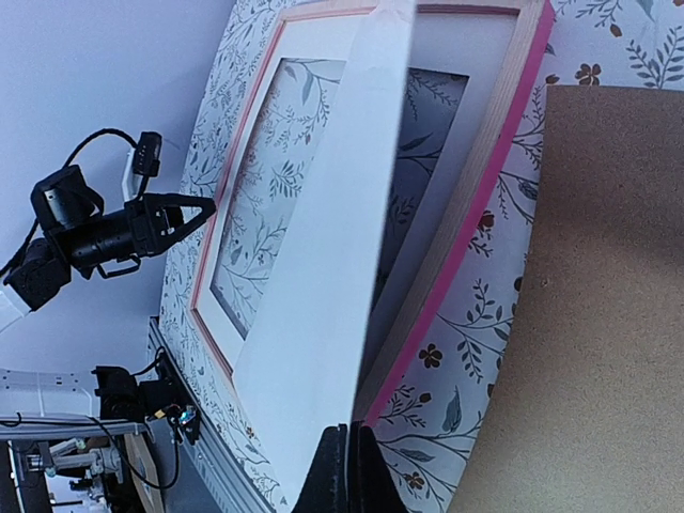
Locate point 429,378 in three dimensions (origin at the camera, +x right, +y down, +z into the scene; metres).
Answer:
(0.056, 0.082, 0.227)

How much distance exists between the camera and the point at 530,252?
0.18 m

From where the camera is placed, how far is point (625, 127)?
143mm

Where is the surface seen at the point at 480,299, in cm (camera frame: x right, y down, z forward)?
(8.1, 2.7, 20.6)

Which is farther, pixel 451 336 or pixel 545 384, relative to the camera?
pixel 451 336

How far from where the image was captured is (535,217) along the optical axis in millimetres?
181

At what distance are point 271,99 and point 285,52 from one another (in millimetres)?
59

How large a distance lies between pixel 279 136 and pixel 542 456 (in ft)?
1.21

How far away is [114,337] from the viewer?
667mm

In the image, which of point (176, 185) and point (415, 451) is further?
point (176, 185)

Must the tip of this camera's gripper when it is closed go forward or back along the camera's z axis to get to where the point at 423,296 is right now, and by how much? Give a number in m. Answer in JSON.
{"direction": "forward", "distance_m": 0.120}

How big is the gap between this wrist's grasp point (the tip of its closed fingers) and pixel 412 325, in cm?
13.0

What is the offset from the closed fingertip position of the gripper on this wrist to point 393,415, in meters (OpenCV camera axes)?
(0.034, 0.063, 0.150)

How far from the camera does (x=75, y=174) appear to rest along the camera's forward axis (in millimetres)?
327

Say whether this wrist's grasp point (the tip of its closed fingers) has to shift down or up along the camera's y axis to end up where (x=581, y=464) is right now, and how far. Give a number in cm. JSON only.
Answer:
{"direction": "down", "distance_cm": 6.0}

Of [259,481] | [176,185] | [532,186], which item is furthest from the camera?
[176,185]

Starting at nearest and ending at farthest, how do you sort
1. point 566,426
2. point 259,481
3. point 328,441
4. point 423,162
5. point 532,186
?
point 328,441 < point 566,426 < point 532,186 < point 423,162 < point 259,481

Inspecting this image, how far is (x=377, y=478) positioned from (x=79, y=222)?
1.383 feet

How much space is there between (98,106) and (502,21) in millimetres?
641

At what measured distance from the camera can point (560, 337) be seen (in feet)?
0.54

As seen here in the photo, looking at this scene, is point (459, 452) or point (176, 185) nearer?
point (459, 452)

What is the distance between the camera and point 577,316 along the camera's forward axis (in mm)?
160

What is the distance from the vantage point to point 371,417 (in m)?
0.24

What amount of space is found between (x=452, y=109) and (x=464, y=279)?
0.374 feet

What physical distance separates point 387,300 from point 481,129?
0.13 m

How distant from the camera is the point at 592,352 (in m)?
0.15

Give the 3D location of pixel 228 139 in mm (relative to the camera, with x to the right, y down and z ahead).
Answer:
(-163, -162, 477)
